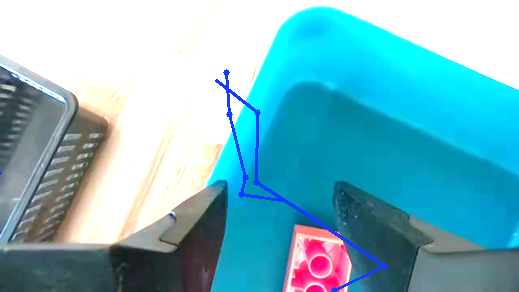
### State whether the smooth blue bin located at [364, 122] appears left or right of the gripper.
right

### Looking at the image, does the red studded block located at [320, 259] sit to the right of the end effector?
yes

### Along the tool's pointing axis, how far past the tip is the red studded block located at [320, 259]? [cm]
2.5

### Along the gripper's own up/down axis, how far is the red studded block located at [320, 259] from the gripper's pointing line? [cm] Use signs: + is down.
5.8

